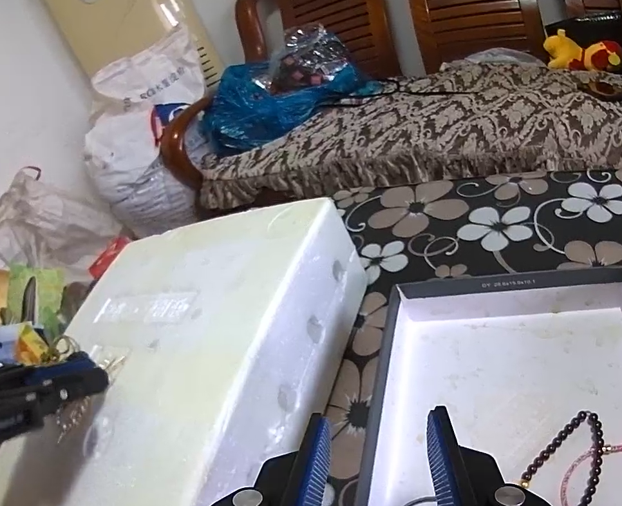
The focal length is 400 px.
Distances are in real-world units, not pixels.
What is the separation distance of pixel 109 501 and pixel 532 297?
298mm

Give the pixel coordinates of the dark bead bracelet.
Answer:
(581,455)

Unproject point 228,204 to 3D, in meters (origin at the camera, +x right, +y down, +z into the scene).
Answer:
(-0.231, -0.139, 1.084)

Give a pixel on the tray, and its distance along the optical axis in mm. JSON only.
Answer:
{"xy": [510, 287], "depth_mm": 239}

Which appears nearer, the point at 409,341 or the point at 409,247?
the point at 409,341

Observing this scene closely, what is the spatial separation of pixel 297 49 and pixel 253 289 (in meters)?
1.16

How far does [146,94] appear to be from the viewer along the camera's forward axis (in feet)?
3.81

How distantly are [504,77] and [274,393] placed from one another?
103.8 centimetres

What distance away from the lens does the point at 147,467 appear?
17.9 cm

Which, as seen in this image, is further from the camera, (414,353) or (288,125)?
(288,125)

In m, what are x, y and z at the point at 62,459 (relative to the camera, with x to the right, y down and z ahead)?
(-0.188, 0.132, 0.216)

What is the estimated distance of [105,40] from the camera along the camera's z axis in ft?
3.93

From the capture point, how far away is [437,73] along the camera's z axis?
1106mm

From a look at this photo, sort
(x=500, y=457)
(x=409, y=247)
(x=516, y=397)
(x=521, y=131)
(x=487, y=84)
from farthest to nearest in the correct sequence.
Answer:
(x=487, y=84) → (x=521, y=131) → (x=409, y=247) → (x=516, y=397) → (x=500, y=457)

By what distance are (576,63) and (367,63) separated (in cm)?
64.8

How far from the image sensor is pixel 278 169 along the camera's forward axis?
94.2 centimetres

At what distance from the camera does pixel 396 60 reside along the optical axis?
1173mm

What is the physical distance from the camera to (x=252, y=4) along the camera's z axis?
1.30 meters

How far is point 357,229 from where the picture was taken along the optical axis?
1.379 ft
